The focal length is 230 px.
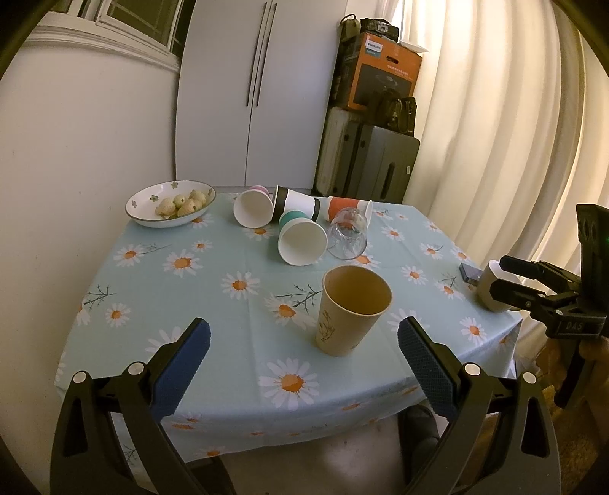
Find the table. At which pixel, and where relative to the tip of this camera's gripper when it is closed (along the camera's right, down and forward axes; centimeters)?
[213,293], offset (-12.4, 1.7, 16.5)

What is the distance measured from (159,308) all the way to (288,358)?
17.4 centimetres

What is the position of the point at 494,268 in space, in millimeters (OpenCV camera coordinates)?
(357, 25, 343)

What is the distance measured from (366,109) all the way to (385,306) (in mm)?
1278

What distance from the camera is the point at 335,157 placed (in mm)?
1418

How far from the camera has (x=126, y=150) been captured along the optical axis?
0.694 meters

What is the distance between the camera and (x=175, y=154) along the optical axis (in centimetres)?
137.4

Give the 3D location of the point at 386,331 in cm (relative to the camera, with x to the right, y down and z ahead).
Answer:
(10.7, 10.2, 29.0)

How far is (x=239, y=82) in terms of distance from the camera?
1.142m

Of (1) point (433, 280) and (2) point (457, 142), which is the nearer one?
(1) point (433, 280)

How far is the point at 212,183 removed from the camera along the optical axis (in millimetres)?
1509

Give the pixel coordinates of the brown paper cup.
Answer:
(352,310)

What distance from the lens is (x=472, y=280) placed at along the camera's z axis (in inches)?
16.05

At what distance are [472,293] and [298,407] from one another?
0.399 metres

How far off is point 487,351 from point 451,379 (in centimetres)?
40.9

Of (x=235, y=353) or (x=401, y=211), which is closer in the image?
(x=235, y=353)

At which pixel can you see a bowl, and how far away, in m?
(170, 204), 0.406 m

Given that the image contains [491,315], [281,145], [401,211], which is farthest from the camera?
[281,145]

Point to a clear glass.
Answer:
(348, 238)

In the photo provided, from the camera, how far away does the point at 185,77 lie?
3.341 ft

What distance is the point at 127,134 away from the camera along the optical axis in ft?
2.170
